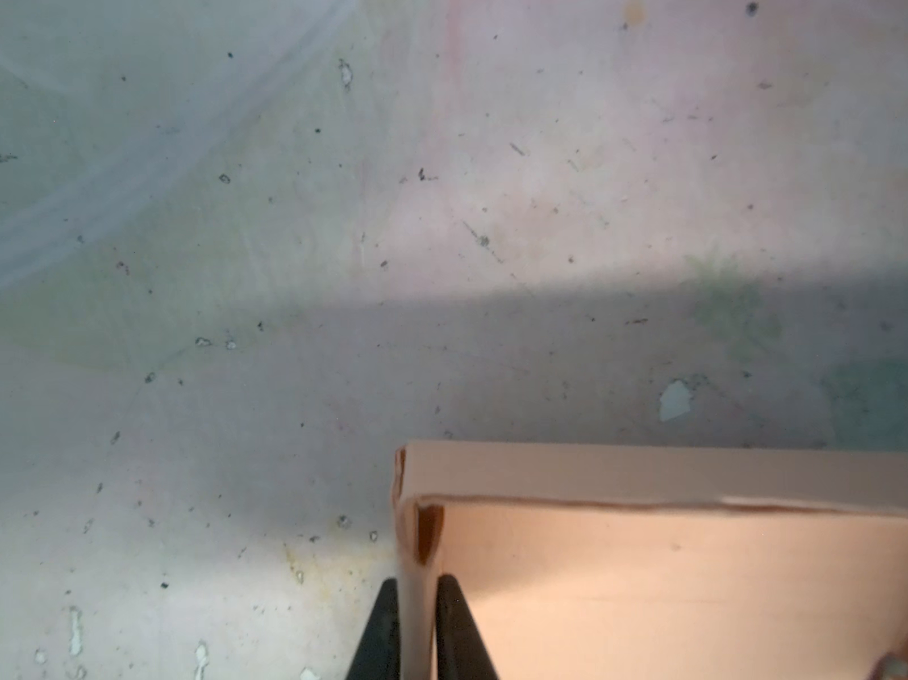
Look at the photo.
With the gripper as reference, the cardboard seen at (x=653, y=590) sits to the right.
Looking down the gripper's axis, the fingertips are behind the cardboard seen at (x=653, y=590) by 1 centimetre.
